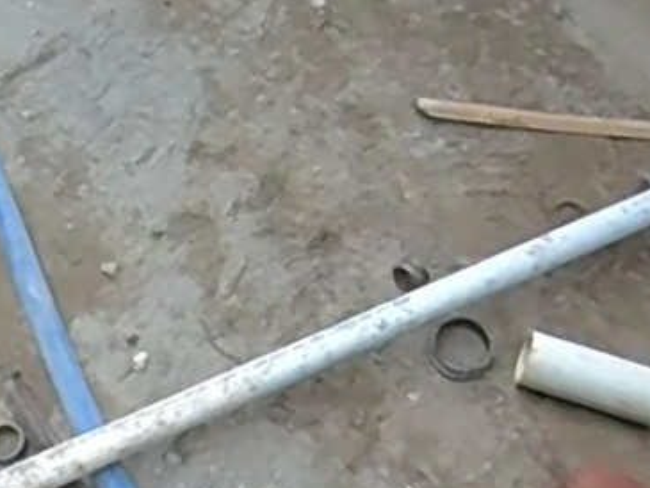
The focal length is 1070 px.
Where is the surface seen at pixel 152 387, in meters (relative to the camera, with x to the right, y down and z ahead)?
(-0.101, 0.083, 0.613)

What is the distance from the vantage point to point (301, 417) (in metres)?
0.616

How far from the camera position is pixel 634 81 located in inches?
28.64

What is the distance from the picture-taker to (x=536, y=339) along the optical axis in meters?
0.615

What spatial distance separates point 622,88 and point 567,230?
146mm

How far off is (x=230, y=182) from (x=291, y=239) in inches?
2.13

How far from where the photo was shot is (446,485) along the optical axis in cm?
60.5

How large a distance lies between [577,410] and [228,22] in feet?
1.112

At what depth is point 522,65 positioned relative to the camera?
0.725 m

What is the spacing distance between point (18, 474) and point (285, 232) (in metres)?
0.216

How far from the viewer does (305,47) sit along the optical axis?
2.355 ft

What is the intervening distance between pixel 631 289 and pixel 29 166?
1.250ft

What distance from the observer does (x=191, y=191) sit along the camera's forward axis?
0.666 meters

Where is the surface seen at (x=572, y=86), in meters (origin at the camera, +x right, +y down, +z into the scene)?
(0.164, -0.106, 0.720)

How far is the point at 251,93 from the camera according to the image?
70.2cm

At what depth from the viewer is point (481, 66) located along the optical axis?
0.719 m

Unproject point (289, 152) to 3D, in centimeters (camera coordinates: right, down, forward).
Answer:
(-2.4, -5.9, 68.3)
